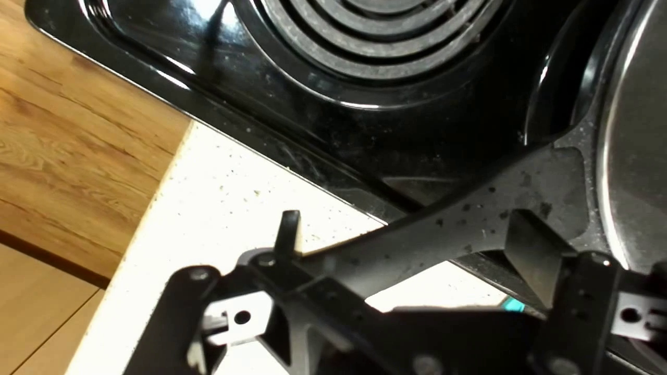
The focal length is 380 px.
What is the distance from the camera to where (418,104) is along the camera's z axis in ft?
0.777

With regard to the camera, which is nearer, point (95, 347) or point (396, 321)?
point (396, 321)

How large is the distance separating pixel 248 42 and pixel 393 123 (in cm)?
10.0

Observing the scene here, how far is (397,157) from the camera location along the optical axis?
247mm

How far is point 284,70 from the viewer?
0.749 ft

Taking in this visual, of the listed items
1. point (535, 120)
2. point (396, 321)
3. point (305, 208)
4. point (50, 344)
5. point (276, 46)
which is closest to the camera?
point (396, 321)

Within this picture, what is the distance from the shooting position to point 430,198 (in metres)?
0.256

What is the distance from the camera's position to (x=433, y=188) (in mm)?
254

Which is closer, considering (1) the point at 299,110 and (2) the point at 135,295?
(1) the point at 299,110

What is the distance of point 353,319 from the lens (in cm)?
8.5

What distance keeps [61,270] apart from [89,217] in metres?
0.179

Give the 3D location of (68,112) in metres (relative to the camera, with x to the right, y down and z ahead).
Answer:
(-0.782, -0.221, 1.117)

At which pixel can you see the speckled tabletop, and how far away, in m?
[234,193], 0.302 m

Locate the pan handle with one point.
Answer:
[432, 234]

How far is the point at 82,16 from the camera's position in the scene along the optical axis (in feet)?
0.688

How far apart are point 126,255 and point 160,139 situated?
91.4 centimetres

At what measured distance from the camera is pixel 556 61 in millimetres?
232

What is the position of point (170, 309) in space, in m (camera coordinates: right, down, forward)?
(-0.040, 0.029, 0.093)

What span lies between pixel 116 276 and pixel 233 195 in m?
0.131
